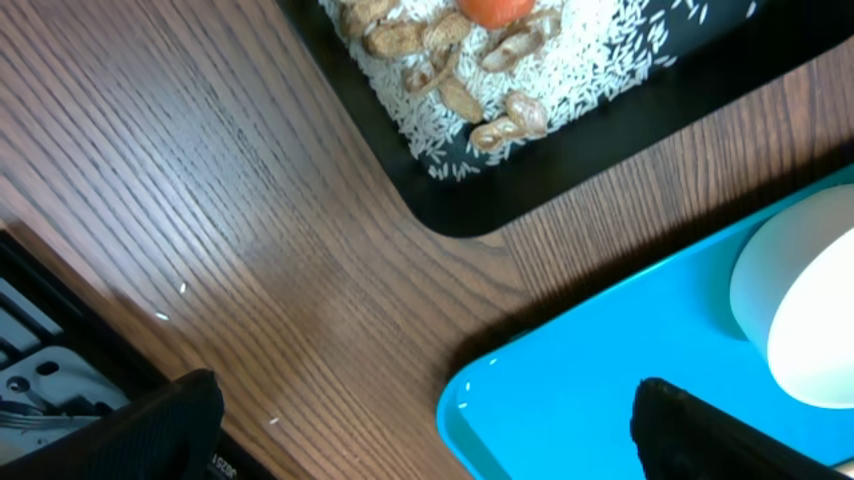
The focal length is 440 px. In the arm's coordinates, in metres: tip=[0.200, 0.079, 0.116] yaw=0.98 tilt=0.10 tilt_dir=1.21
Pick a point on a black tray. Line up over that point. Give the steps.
Black tray: at (757, 48)
Spot straight below the gripper: (403, 203)
Offset right in the picture ~ 0.140 m
Offset up in the picture ~ 0.069 m
Picture right, in the arm's axes = (cos(yaw), sin(yaw)) = (cos(0.98), sin(0.98)) = (0.557, 0.830)
Picture up, in the arm's axes = (-sin(yaw), cos(yaw)) = (-0.830, 0.557)
Move = offset right * picture right + offset up * picture up = 0.140 * (0.557, 0.830) + 0.069 * (-0.830, 0.557) = (0.021, 0.155) m
New position = tip + move = (0.200, 0.079) + (0.021, 0.155) = (0.221, 0.234) m
Distance to move = sqrt(0.021**2 + 0.155**2) = 0.156 m
Lined up before the move (within 0.02 m)? 0.156 >= 0.02, so no
